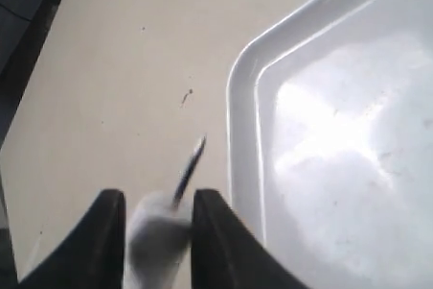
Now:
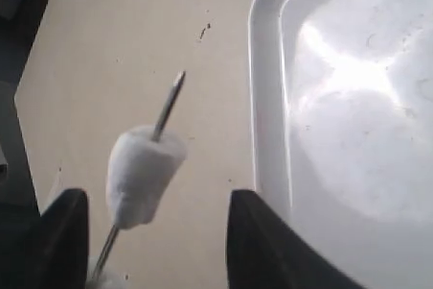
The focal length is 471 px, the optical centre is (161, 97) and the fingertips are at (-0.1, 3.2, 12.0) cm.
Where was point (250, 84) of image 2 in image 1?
[228, 151]
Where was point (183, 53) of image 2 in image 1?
[166, 117]
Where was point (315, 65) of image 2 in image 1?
[288, 136]
